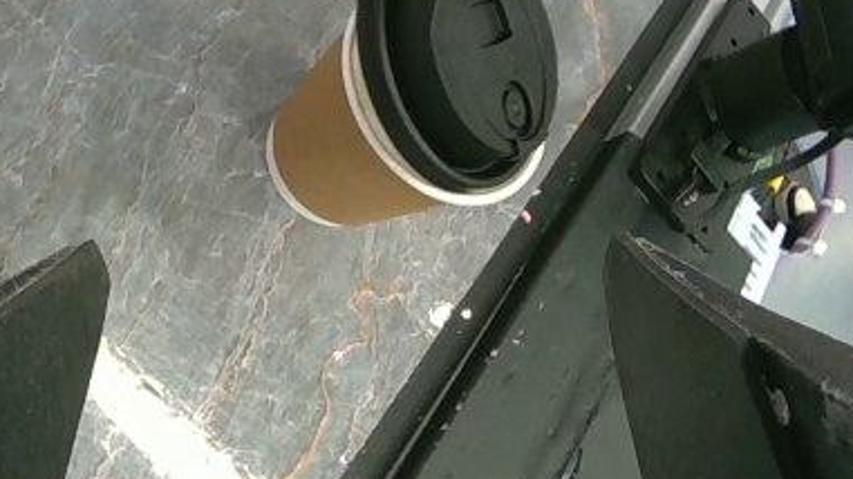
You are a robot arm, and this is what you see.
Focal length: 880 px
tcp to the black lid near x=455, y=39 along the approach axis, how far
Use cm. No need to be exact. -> About 11 centimetres.
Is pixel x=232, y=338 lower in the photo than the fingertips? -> Yes.
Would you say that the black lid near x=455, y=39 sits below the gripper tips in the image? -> No.
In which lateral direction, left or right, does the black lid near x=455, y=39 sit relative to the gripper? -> Right.
